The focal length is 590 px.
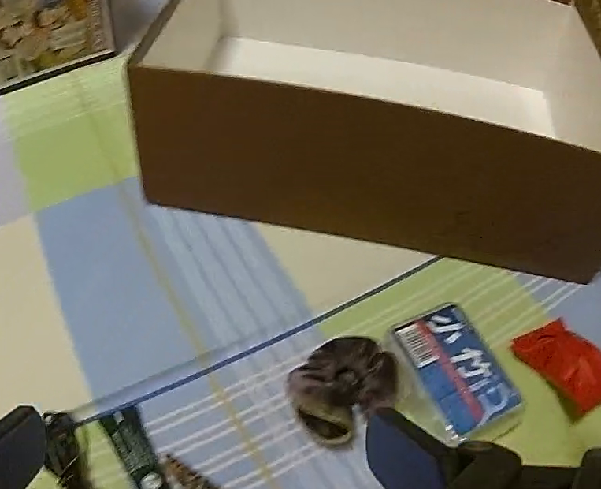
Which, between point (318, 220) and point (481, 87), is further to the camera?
point (481, 87)

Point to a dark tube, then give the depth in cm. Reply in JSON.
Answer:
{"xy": [144, 473], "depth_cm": 29.0}

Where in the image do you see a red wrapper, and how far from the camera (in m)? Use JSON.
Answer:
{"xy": [565, 362], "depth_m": 0.339}

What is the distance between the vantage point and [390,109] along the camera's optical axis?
33.2 cm

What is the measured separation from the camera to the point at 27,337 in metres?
0.346

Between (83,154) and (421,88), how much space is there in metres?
0.321

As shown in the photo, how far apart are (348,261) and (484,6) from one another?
0.982 ft

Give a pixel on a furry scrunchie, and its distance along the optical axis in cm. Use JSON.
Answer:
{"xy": [341, 386], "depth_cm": 30.8}

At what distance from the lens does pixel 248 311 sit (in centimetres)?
37.7

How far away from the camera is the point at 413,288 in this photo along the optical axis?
40.1 centimetres

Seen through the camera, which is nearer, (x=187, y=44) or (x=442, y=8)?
(x=187, y=44)

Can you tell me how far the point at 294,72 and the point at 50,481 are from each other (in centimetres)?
42.2

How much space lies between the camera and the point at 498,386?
32.1 cm

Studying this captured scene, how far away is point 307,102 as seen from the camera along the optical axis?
33.8 centimetres

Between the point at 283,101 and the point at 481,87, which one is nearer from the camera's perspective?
the point at 283,101

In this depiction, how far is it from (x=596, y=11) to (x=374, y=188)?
0.707 m

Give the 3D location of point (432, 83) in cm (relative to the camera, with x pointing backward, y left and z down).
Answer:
(-56.2, -13.4, -15.9)

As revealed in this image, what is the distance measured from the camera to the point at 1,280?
14.65 inches

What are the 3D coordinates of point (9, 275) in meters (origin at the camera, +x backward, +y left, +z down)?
(-0.375, 0.203, 0.021)

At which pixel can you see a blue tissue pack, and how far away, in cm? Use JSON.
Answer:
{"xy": [454, 375], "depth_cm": 32.4}

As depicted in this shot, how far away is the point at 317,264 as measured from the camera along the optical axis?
40.7 cm
